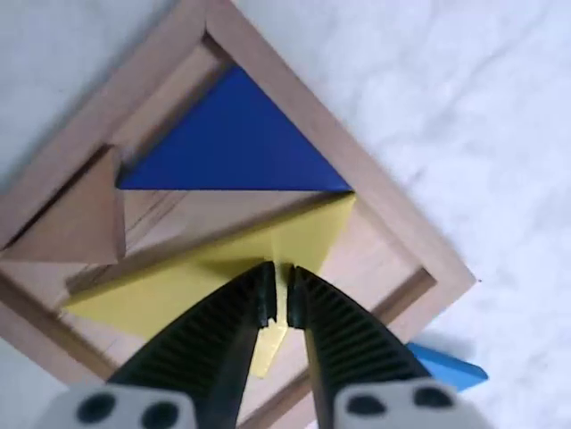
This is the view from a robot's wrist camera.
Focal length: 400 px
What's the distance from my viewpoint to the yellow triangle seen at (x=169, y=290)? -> 12.7 centimeters
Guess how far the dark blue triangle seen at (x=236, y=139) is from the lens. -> 11.4 centimeters
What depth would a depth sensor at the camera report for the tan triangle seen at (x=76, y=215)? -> 11.8 centimeters
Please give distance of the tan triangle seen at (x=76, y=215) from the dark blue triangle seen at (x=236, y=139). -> 5.2 centimeters
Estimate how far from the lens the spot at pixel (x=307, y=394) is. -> 14.2 centimeters
